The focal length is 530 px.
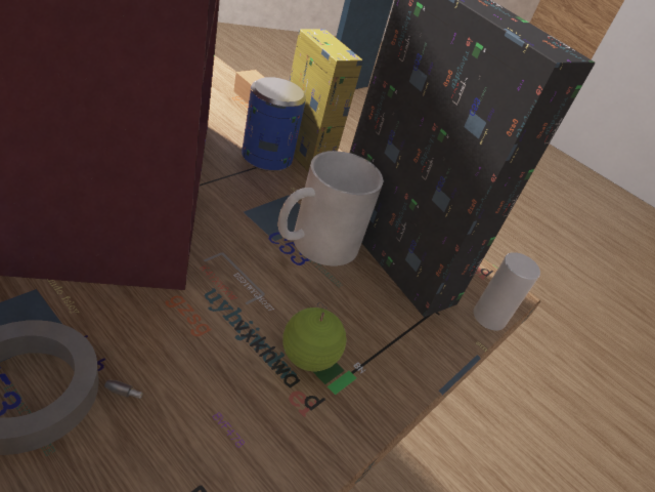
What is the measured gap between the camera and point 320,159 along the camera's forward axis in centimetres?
62.3

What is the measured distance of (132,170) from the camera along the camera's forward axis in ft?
1.51

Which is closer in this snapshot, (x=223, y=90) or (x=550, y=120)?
(x=550, y=120)

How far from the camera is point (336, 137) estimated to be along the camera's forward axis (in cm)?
75.9

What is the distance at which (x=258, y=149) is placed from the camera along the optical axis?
0.73 m

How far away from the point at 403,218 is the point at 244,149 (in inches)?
10.80

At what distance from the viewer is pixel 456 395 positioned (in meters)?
1.57

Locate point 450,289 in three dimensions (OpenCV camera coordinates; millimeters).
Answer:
(141, 50, 600)

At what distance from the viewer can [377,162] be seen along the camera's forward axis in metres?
0.63

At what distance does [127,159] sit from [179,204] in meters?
0.06

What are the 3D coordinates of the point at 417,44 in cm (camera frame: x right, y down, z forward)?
(9.1, -20.4, 53.4)

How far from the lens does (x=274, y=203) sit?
708 mm

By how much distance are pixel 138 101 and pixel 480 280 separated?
465 millimetres

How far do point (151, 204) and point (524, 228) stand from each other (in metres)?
2.12

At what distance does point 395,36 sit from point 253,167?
289 mm

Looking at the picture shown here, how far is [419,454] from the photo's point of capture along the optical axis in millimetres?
1397

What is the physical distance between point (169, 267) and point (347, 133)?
2147 mm

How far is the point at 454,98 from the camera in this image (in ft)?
1.66

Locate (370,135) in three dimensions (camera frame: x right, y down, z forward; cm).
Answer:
(5.2, -13.0, 62.6)
